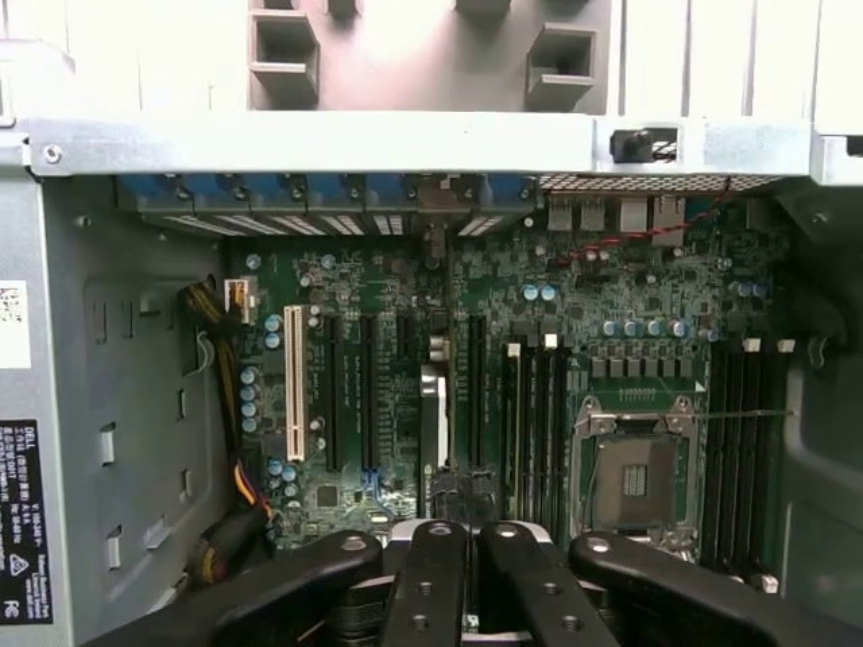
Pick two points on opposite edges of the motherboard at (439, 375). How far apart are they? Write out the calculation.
True size ≈ 30.5 cm
Edge pixels: (242, 372), (769, 380)
Size in the image = √((769 − 242)² + (380 − 372)²) = 527 px
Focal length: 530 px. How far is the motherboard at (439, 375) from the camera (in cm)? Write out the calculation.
Depth = focal length × true size ÷ size in the image = 530 × 30.5 ÷ 527 = 30.7 cm
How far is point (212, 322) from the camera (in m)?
0.233
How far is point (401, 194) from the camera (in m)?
0.189
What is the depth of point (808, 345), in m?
0.300
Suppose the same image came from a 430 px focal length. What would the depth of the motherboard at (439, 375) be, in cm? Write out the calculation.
Depth = focal length × true size ÷ size in the image = 430 × 30.5 ÷ 527 = 24.9 cm
